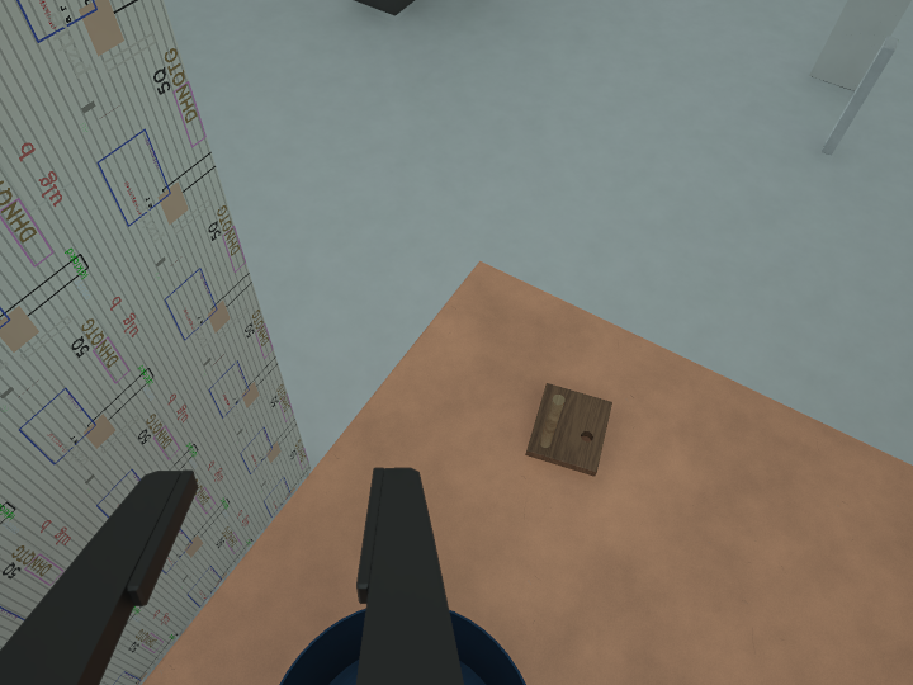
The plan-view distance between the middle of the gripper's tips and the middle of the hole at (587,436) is 23 centimeters.
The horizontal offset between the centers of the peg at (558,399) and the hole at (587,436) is 3 centimeters.
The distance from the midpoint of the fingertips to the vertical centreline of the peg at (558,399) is 21 centimeters.
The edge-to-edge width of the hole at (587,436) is 1 centimeter.
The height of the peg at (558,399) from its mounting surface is 6 centimeters.
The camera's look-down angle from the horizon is 55 deg.
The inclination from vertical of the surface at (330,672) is 5 deg.
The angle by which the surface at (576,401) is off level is 0 deg.
